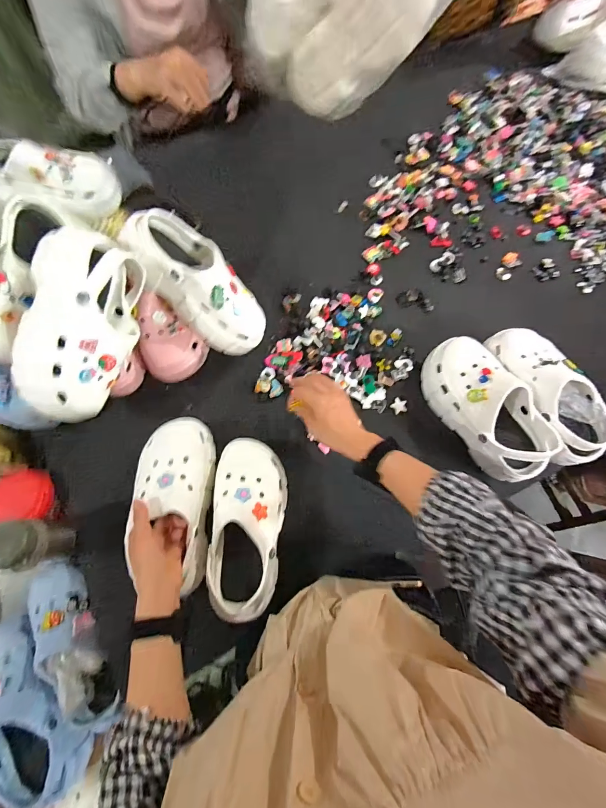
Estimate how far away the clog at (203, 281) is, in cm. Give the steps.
Opposite edges: (129, 217), (261, 341)
Physical size: about 28.6 cm
Size in pixels = sqrt((261 - 129)^2 + (341 - 217)^2) = 181 px
Focal length: about 350 px
Distance from the camera = focal length * physical size / size in pixels = 350 * 28.6 / 181 = 55.3 cm
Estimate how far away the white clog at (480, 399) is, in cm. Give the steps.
Opposite edges: (437, 345), (542, 472)
Physical size: about 27.0 cm
Size in pixels = sqrt((542 - 437)^2 + (472 - 345)^2) = 165 px
Distance from the camera = focal length * physical size / size in pixels = 350 * 27.0 / 165 = 57.3 cm
